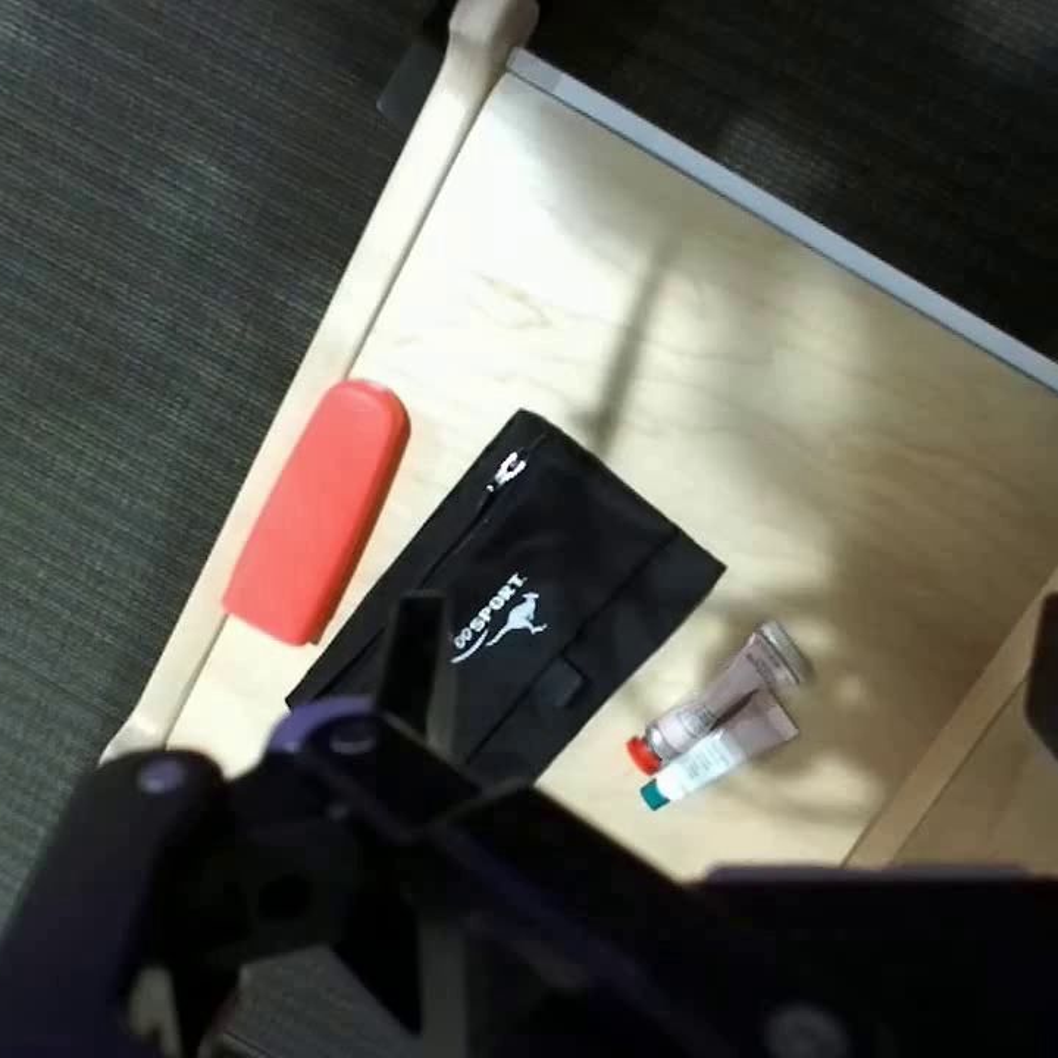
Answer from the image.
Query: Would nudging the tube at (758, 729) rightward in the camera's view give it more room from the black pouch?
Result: yes
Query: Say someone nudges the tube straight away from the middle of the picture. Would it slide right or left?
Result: right
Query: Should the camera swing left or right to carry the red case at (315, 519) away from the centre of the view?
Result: right
